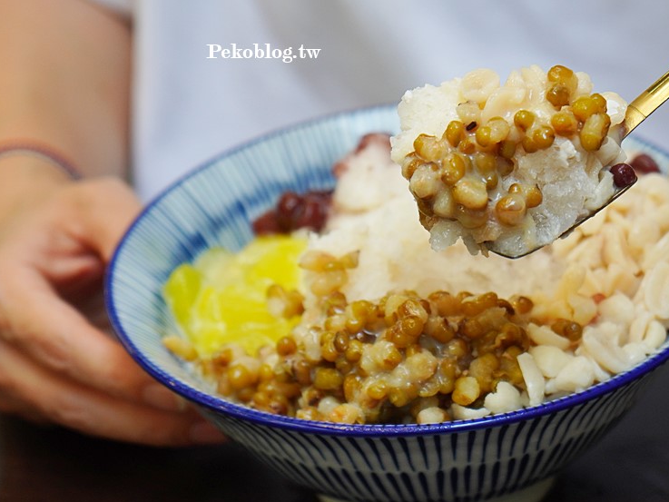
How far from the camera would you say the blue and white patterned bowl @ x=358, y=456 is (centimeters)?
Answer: 35.8cm.
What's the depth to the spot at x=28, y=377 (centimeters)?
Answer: 45.9cm.
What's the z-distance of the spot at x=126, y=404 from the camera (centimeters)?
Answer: 44.3cm.
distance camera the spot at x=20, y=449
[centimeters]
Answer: 45.5cm.
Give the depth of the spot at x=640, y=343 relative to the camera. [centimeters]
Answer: 37.4cm.
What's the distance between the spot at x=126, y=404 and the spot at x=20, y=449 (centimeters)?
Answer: 4.3cm.
